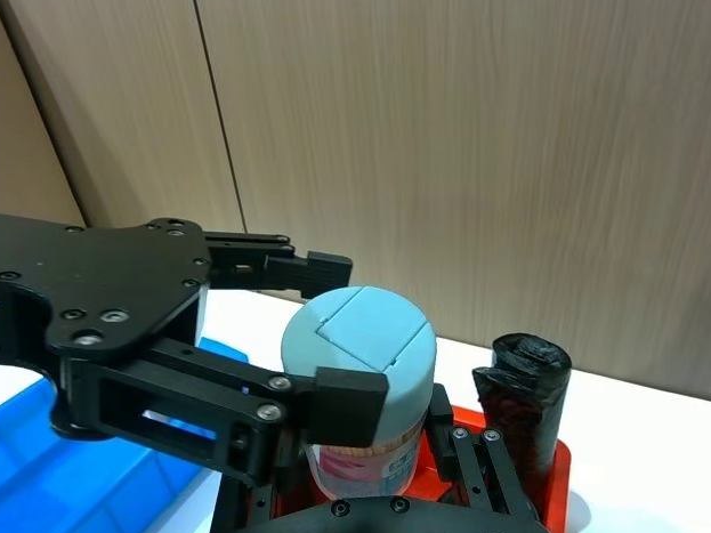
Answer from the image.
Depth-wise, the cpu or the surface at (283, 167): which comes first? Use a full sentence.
I don't see the cpu anywhere in the frame.

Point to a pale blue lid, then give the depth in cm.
(358, 339), 11.6 cm

